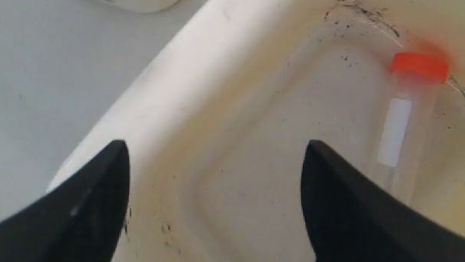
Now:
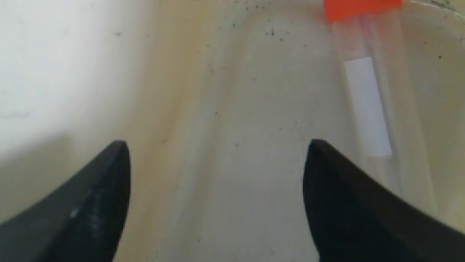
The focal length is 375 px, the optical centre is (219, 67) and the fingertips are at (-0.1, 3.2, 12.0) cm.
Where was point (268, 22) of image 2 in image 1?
[346, 50]
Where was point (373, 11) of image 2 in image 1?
[425, 76]
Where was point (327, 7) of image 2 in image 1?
[396, 58]
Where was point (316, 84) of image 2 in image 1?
[360, 104]
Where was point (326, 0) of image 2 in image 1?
[398, 54]
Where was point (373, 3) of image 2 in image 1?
[429, 69]
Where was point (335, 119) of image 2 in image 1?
[362, 132]
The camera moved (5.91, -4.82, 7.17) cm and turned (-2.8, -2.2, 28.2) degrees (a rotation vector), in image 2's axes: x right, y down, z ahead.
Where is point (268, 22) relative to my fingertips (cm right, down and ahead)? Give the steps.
Match in image 1: (346, 50)
Lens distortion: small
Corrected for the turn = (346, 50) rotated by (2.8, 2.2, -28.2) degrees = (335, -31)
Disparity in x = 335 - 268 = 67 px
Pixels from centre = 335 - 219 = 116 px
Depth = (focal length * move right - pixels from centre * move ahead) / disparity = (375 * 5.91 - 116 * 7.17) / 67 = (2216.25 - 831.72) / 67 = 1384.53 / 67 = 20.7 cm
Right of the camera = (x - centre x) * depth / focal length = (268 - 219) * 20.7 / 375 = 2.7 cm
Down from the camera = (y - centre y) * depth / focal length = (22 - 67) * 20.7 / 375 = -2.5 cm
Offset = (right, down, depth) - fingertips = (2.7, -2.5, 20.7) - (-0.1, 3.2, 12.0) = (2.8, -5.7, 8.7) cm
Would the fingertips close on that exact spot? no
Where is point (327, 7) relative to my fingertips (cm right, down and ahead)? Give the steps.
Match in image 1: (396, 58)
Lens distortion: small
Corrected for the turn = (396, 58) rotated by (2.8, 2.2, -28.2) degrees = (384, -48)
Disparity in x = 384 - 327 = 57 px
Pixels from centre = 384 - 219 = 165 px
Depth = (focal length * move right - pixels from centre * move ahead) / disparity = (375 * 5.91 - 165 * 7.17) / 57 = (2216.25 - 1183.05) / 57 = 1033.2 / 57 = 18.1 cm
Right of the camera = (x - centre x) * depth / focal length = (327 - 219) * 18.1 / 375 = 5.2 cm
Down from the camera = (y - centre y) * depth / focal length = (7 - 67) * 18.1 / 375 = -2.9 cm
Offset = (right, down, depth) - fingertips = (5.2, -2.9, 18.1) - (-0.1, 3.2, 12.0) = (5.3, -6.1, 6.1) cm
Would the fingertips close on that exact spot? no
